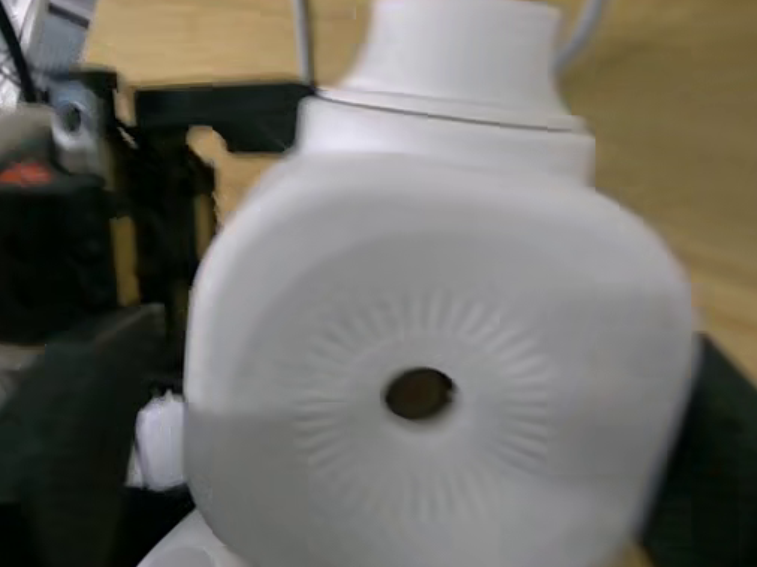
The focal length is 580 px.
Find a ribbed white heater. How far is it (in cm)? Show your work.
Pixel: (443, 340)
Edges: (194, 290), (692, 311)
Apparent size = sqrt((692 - 194)^2 + (311 - 290)^2) = 498 px
True size ≈ 5.9 cm
Depth = focal length * true size / apparent size = 580 * 5.9 / 498 = 6.9 cm
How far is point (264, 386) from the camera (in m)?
0.070
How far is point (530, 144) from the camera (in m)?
0.066
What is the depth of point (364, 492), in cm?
7.4
